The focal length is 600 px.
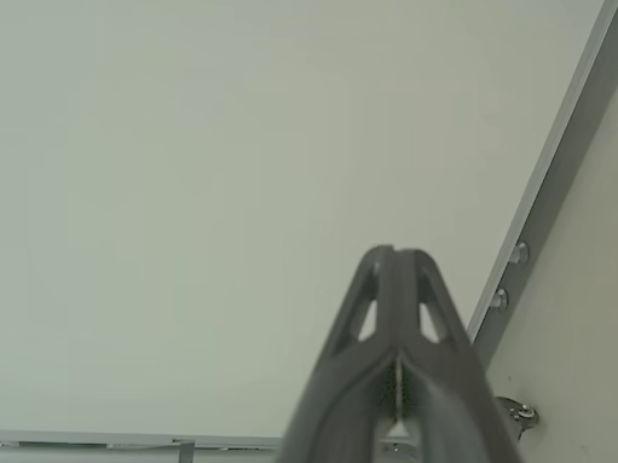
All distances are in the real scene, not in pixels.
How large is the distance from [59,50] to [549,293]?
0.733 metres

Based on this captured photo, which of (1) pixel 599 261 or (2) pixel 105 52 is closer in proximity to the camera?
(2) pixel 105 52

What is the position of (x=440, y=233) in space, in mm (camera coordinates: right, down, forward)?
(195, 2, 863)

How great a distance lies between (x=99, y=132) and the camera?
2.406 ft

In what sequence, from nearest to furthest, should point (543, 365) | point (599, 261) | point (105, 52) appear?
1. point (105, 52)
2. point (599, 261)
3. point (543, 365)

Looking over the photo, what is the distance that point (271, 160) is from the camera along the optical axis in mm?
777

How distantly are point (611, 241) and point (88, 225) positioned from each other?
68.6cm

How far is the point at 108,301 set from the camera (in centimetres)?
86.4

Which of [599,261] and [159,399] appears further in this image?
[159,399]

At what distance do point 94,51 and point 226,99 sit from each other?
148 mm

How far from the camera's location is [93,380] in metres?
0.938

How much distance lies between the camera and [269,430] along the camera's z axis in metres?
1.034

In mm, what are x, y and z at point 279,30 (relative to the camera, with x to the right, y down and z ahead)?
(-31, -229, 695)

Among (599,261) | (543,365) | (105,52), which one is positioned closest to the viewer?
(105,52)

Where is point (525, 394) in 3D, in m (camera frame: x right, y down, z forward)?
(0.353, 0.265, 0.924)

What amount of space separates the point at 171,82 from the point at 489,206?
1.500 ft

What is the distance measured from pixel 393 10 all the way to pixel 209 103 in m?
0.241

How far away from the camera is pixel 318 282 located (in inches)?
34.88

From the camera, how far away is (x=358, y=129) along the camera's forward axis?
0.767 metres

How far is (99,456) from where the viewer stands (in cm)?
95.7

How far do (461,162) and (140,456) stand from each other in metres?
0.686

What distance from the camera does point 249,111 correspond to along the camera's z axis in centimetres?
74.1
